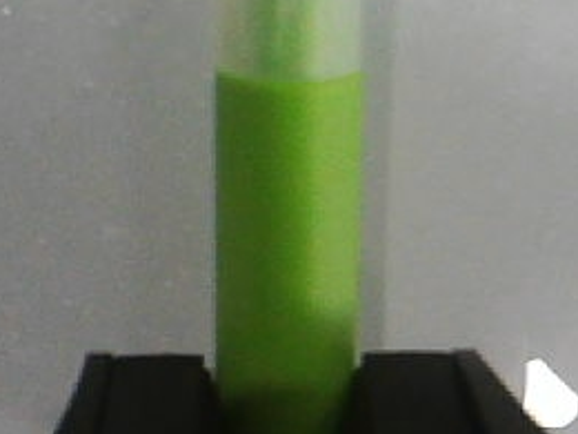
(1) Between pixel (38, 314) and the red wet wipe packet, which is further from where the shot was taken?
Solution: I can't find the red wet wipe packet in this picture.
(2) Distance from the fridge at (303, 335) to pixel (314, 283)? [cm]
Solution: I don't see a fridge.
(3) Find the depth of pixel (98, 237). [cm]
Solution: Pixel (98, 237) has a depth from the camera of 12.4 cm.
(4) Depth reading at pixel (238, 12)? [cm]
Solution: Seen from the camera, pixel (238, 12) lies at a depth of 10.6 cm.
